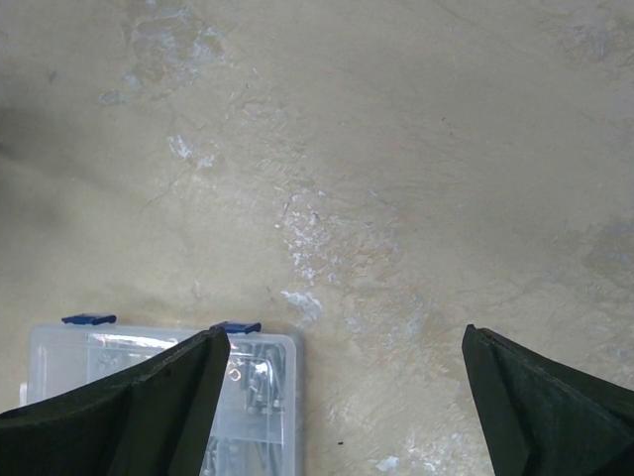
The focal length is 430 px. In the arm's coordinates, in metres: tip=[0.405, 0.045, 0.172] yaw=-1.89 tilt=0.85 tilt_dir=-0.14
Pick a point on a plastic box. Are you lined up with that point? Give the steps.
Plastic box: pixel (79, 352)
Going straight down, the gripper lands at: (391, 315)
Error right in the picture ~ -0.222 m
Error up in the picture ~ -0.026 m
Picture right, in the arm's axes = (cos(yaw), sin(yaw)) = (cos(-1.89), sin(-1.89)) = (-0.314, -0.949)
Picture up, in the arm's axes = (-sin(yaw), cos(yaw)) = (0.949, -0.314)
Move = error right * picture right + error up * picture up = -0.222 * (-0.314, -0.949) + (-0.026) * (0.949, -0.314) = (0.045, 0.219) m
Goal = tip + move = (0.405, 0.045) + (0.045, 0.219) = (0.450, 0.264) m
Length of the move = sqrt(0.045**2 + 0.219**2) = 0.224 m
Lined up (within 0.02 m)? 0.224 >= 0.02, so no
